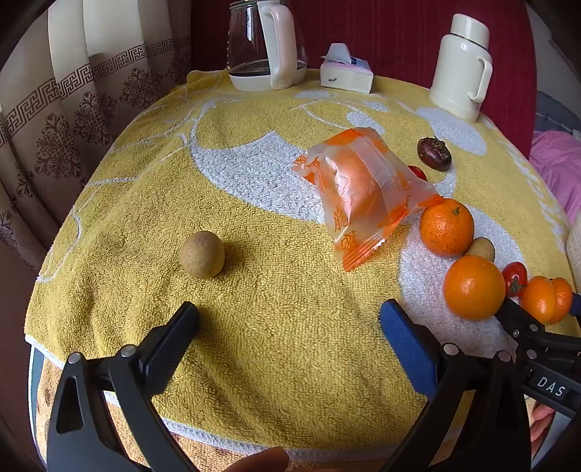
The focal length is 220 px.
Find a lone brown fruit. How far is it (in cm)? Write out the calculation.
Pixel: (202, 254)
Endpoints: (202, 230), (202, 279)
Apparent size = 279 − 230 = 49 px
Physical size ≈ 2.7 cm
Depth = focal length × physical size ÷ apparent size = 220 × 2.7 ÷ 49 = 12.1 cm
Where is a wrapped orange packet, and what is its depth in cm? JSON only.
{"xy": [360, 196], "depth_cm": 11.7}
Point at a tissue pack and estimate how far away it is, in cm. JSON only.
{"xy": [347, 71], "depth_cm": 29.8}
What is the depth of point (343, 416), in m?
0.076
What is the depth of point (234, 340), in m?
0.101
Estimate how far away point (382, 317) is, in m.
0.102
